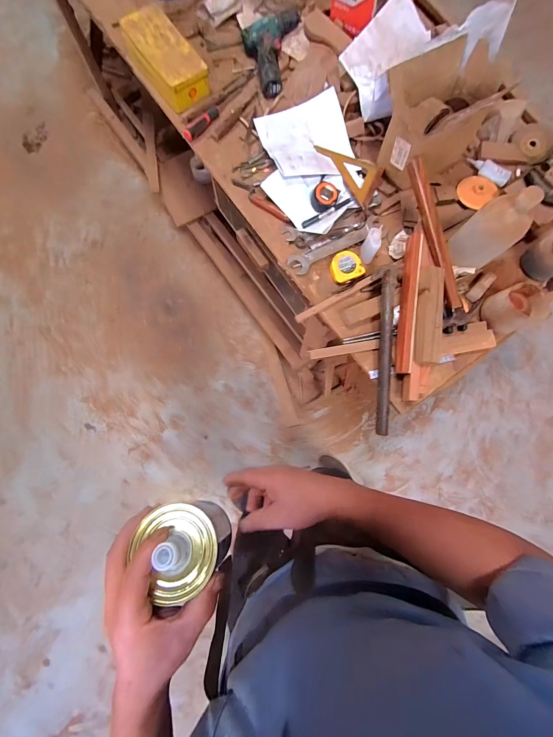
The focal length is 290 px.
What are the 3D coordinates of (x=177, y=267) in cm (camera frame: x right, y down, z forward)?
(-47.6, -48.1, 140.9)

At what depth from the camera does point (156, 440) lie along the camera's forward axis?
4.205 feet

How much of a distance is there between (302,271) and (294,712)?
667mm

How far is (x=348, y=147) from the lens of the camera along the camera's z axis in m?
0.723

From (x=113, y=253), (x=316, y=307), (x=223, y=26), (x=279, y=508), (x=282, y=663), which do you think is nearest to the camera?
(x=282, y=663)

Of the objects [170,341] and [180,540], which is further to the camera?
[170,341]

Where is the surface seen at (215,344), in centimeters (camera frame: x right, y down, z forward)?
(-28.4, -10.9, 136.4)

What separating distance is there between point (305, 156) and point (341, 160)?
93 millimetres

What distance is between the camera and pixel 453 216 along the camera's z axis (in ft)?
2.400

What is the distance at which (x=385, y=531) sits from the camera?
32.0 centimetres

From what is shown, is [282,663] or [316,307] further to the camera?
[316,307]

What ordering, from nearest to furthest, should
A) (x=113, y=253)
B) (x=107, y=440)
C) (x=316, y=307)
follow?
(x=316, y=307) < (x=107, y=440) < (x=113, y=253)

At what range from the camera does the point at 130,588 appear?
0.250 meters

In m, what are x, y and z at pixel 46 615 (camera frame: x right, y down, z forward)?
(-0.847, 0.910, 1.076)

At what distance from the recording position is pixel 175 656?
10.03 inches

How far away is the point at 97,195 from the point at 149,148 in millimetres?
397

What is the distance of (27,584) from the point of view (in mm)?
1094

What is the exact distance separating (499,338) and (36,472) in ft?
5.458

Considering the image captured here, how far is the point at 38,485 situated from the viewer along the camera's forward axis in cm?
119.8

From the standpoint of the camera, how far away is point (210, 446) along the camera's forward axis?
130.2 cm

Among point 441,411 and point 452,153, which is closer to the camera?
point 452,153

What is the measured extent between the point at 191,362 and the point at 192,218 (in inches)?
25.99

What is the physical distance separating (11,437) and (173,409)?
0.647m
